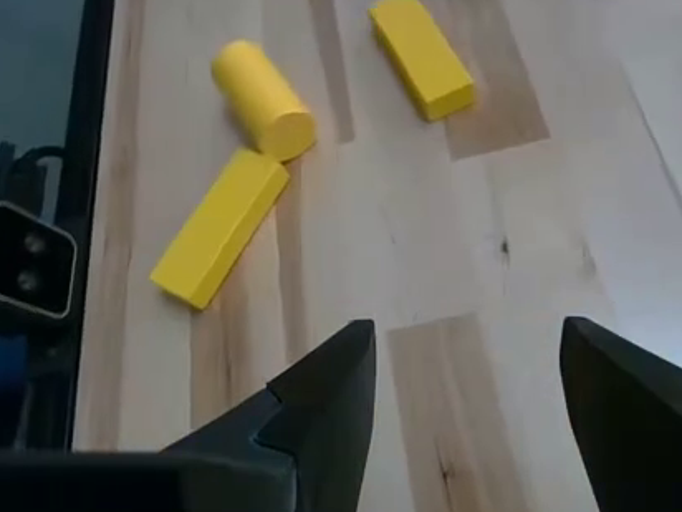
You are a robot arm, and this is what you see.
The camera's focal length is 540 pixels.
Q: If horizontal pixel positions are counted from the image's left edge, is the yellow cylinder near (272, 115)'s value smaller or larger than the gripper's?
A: Smaller.
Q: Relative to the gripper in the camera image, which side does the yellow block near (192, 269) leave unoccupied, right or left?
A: Right.
